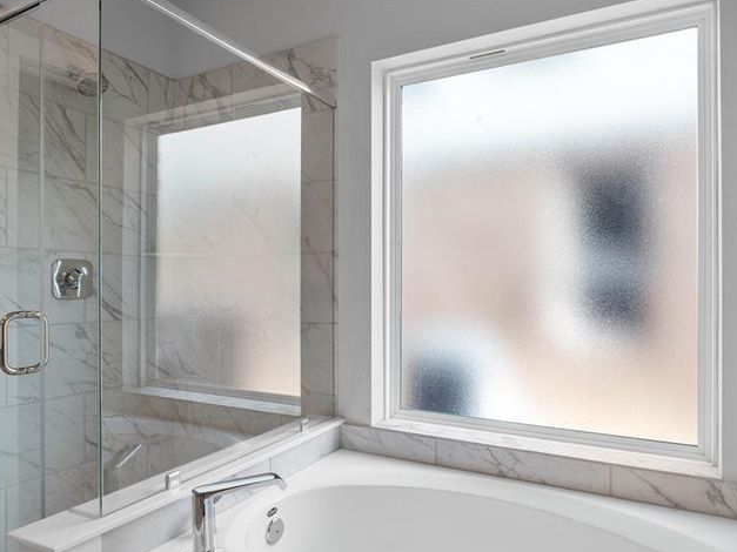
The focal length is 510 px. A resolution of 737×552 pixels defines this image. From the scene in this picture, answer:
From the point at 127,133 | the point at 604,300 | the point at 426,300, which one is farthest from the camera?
the point at 426,300

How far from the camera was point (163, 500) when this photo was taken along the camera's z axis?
133cm

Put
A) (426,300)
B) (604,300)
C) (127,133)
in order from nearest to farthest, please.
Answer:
(127,133) → (604,300) → (426,300)

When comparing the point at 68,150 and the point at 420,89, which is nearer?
the point at 68,150

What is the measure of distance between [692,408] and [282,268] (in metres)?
1.51

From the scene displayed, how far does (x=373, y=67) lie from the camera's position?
2.08 m

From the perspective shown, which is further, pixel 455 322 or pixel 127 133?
pixel 455 322

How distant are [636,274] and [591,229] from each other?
0.21 meters

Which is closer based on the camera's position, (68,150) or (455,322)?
(68,150)

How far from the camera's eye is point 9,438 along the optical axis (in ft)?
5.40

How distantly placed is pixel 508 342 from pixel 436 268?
16.0 inches

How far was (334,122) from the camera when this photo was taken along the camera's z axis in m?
2.15

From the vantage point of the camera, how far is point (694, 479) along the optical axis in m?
1.45

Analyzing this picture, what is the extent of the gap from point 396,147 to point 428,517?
1.42 metres

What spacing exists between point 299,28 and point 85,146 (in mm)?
1157

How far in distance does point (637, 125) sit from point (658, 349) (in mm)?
748

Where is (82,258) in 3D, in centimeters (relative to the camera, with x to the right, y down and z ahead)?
(-79, -4, 146)

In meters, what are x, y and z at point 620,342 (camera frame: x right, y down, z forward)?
(0.85, 0.23, 1.69)

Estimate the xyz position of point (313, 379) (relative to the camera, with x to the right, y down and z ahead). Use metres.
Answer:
(-0.22, 0.43, 2.11)

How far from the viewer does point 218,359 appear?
177 centimetres

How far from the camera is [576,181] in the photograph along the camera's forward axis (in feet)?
5.82

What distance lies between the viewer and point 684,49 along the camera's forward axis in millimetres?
1641

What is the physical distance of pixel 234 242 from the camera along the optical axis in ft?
5.99
